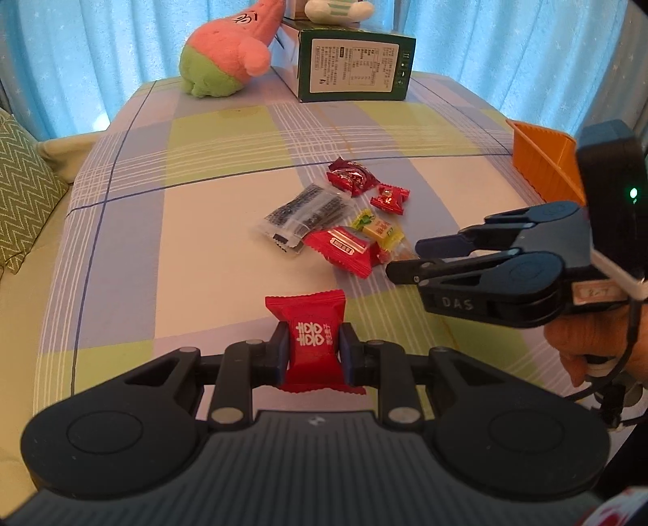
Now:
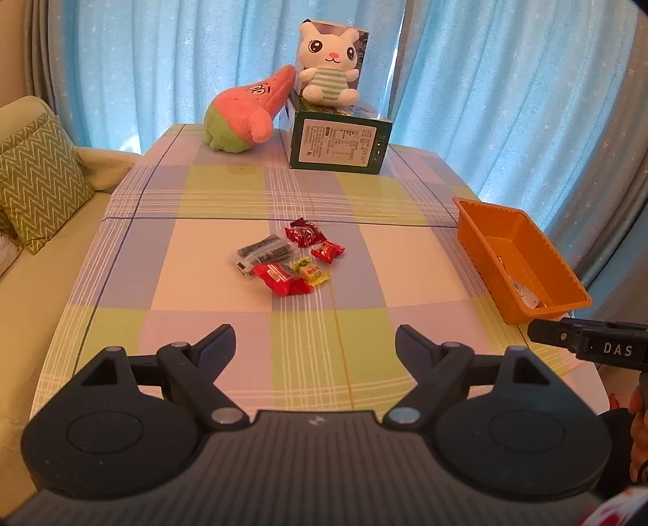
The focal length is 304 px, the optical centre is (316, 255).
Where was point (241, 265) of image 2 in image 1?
[280, 238]
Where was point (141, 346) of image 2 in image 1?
hidden
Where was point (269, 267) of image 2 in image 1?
[333, 234]
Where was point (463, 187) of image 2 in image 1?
[493, 111]
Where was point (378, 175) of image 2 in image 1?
[404, 101]
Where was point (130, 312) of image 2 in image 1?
[125, 349]
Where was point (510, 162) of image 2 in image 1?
[525, 84]
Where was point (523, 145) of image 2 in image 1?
[537, 65]
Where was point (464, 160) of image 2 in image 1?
[477, 84]
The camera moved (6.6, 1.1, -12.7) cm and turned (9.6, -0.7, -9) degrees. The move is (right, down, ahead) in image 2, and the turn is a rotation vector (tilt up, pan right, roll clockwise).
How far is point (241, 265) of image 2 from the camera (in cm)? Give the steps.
In image 1: (280, 238)
Lens distortion: small
Corrected for the turn = (280, 238) rotated by (-9.6, 0.7, 9) degrees = (283, 284)
Parallax in x = 283 - 241 = 42 px
Pixels from centre = 283 - 316 = -33 px
Depth = (focal length * move right - pixels from centre * move ahead) / parallax = (304 * 6.6 - (-33) * (-12.7)) / 42 = (2006.4 - 419.1) / 42 = 1587.3 / 42 = 37.8 cm
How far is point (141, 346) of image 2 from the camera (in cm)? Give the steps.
In image 1: hidden, so can't triangulate
Estimated depth: about 27.9 cm
